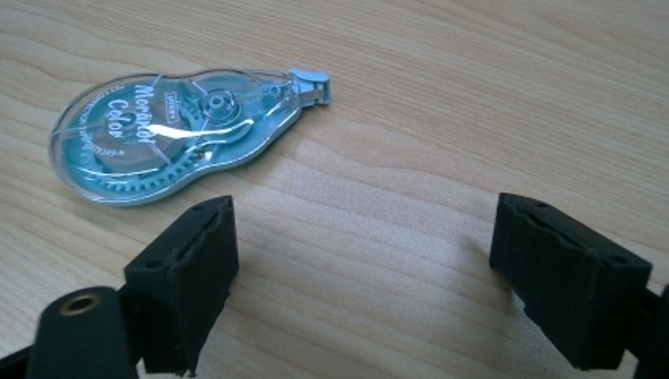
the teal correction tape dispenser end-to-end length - 0.093 m
